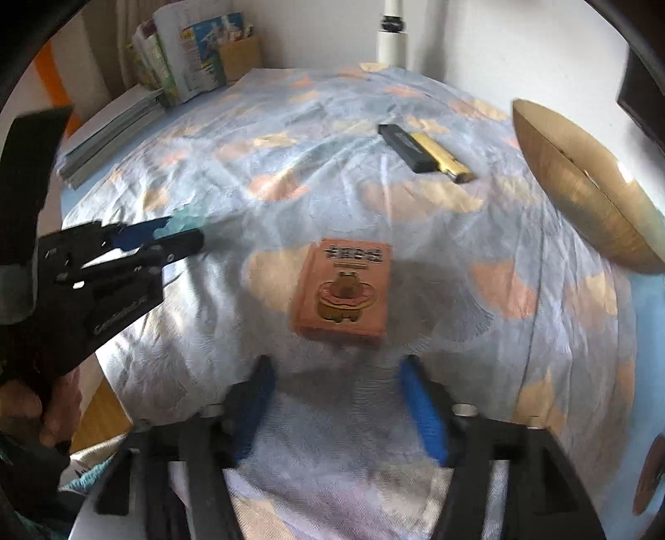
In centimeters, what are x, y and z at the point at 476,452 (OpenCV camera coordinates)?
(3.8, 4.3, 5.2)

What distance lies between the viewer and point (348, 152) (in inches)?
8.29

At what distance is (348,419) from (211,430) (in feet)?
0.209

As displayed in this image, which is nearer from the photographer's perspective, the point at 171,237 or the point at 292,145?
the point at 171,237

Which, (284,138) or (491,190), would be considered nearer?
(491,190)

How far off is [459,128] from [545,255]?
0.665 feet

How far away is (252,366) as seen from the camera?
12.2 centimetres

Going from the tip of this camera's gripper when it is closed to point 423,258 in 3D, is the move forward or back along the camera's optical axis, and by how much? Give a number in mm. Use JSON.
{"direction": "forward", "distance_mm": 21}

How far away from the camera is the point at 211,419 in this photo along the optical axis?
0.069m

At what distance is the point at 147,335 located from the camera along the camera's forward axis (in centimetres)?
13.2

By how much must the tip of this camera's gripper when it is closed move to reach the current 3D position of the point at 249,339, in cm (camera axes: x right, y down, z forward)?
(-4.7, -1.2, 0.0)

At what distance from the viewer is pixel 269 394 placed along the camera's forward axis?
0.339 feet

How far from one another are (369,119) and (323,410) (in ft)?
0.969

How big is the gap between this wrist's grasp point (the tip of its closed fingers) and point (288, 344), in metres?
0.027

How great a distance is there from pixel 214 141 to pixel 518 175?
351 millimetres

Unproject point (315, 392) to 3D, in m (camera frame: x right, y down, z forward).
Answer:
(-0.009, 0.047, 0.115)

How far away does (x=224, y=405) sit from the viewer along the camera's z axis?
0.077 meters

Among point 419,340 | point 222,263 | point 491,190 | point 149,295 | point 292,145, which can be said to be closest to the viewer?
point 149,295

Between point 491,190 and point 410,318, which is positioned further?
point 491,190

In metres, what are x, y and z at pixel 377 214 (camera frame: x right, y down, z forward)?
(0.029, -0.055, 0.170)

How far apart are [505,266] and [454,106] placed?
0.281 meters

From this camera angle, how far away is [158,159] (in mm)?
250

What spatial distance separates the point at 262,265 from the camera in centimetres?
15.3

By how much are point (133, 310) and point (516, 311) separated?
0.678ft

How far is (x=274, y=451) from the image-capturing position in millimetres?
100

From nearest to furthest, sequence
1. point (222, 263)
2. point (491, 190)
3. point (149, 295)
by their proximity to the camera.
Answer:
point (149, 295) < point (222, 263) < point (491, 190)

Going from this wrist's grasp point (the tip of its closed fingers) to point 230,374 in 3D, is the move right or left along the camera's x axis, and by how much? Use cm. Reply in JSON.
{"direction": "left", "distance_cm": 5.5}
